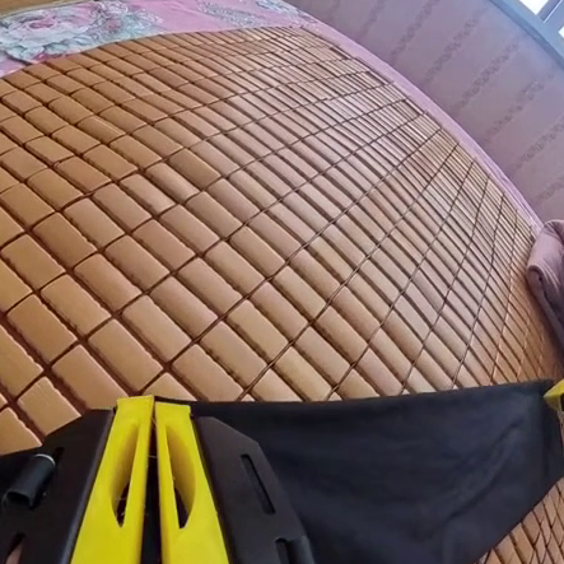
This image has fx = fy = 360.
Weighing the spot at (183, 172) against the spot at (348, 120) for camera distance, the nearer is the spot at (183, 172).
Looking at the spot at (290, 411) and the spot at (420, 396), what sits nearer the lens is the spot at (290, 411).
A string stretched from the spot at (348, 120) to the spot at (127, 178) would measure three hundred thirty-four millimetres.
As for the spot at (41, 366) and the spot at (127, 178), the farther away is the spot at (127, 178).
